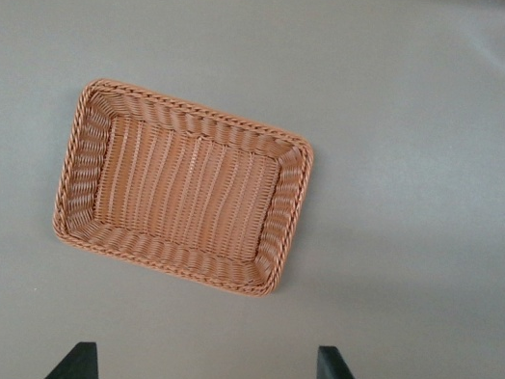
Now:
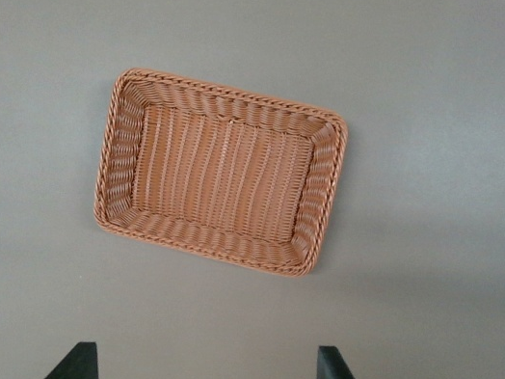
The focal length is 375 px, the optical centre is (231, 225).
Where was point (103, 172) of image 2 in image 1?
[65, 182]
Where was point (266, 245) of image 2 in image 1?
[229, 263]
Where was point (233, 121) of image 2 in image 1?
[202, 138]
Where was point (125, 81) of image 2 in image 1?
[93, 91]
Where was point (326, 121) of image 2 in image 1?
[293, 145]
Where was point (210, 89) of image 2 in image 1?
[180, 105]
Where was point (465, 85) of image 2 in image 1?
[424, 118]
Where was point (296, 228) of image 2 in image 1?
[260, 247]
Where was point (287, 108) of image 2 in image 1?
[256, 129]
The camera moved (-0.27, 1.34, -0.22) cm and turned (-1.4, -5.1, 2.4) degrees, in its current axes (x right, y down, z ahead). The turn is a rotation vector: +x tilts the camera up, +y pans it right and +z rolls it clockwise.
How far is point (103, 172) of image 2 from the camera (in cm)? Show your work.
In image 1: (65, 182)
Lens distortion: small
With the camera's turn undone = (65, 182) rotated by (1.4, 5.1, -2.4) degrees = (101, 180)
Shift in y = 180 - 172 = 8 px, too small to triangulate
Estimated depth ≈ 55.6 cm
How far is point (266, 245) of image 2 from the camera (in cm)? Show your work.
In image 1: (229, 263)
Lens distortion: small
With the camera's turn undone = (229, 263) rotated by (1.4, 5.1, -2.4) degrees = (264, 253)
Shift in y = 253 - 245 = 8 px, too small to triangulate
Estimated depth ≈ 60.1 cm
